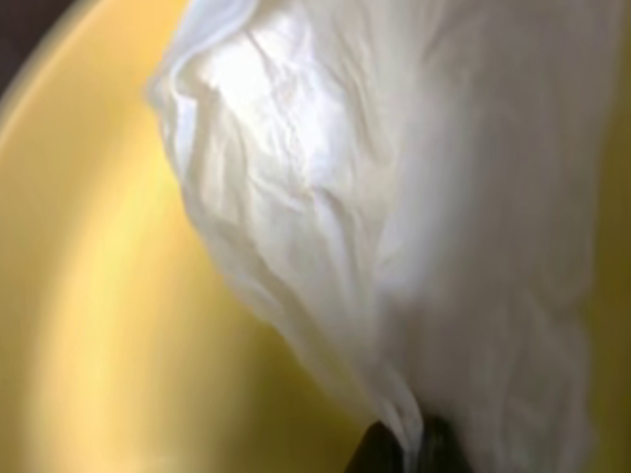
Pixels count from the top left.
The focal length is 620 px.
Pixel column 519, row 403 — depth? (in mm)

83 mm

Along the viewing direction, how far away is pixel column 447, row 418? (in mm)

85 mm

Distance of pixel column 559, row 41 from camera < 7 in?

yes

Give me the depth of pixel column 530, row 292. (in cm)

8.5 cm

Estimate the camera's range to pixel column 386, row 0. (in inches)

3.5 in

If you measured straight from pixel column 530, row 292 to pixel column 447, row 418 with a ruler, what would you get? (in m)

0.021 m

